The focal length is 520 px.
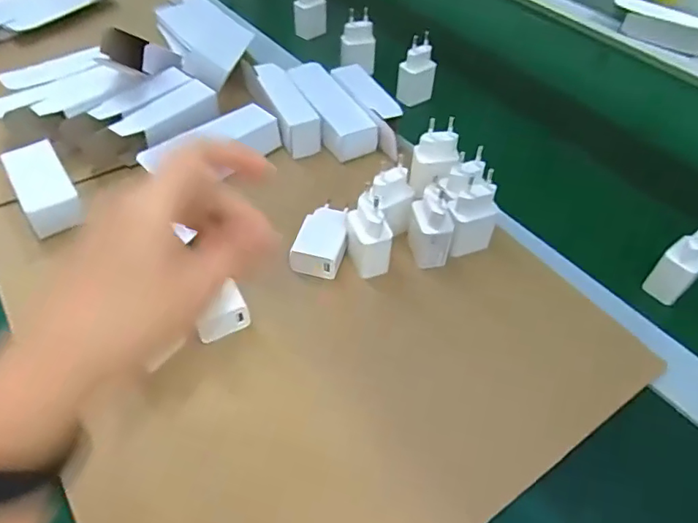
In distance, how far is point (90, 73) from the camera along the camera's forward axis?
56.6 cm

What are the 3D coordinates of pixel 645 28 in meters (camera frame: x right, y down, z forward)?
(0.423, -0.333, 0.733)

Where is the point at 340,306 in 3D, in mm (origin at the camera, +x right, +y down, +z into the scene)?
(-6, 36, 419)

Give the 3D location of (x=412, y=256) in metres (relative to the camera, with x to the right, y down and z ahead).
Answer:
(0.056, -0.004, 0.452)

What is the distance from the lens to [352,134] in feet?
1.707

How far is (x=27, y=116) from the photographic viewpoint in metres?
0.504

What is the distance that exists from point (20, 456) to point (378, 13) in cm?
134.0

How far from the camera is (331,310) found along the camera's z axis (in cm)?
41.6

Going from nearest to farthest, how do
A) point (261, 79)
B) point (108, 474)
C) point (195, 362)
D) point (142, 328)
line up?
point (142, 328), point (108, 474), point (195, 362), point (261, 79)

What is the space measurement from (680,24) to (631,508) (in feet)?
2.232

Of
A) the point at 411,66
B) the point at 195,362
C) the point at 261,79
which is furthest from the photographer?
the point at 411,66

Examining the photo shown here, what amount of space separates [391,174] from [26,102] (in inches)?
14.85

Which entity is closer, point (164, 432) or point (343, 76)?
point (164, 432)

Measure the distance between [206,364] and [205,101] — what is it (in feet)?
0.944

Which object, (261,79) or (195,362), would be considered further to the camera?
(261,79)

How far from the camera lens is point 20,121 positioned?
19.75 inches

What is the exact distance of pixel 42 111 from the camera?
50.6cm

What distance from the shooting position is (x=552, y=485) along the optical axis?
1.081 ft

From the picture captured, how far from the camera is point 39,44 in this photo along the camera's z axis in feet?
2.313

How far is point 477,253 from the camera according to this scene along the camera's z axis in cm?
44.9

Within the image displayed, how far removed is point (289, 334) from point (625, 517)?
0.834ft

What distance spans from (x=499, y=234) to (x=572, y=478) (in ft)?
0.687

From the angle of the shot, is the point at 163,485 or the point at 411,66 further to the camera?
the point at 411,66
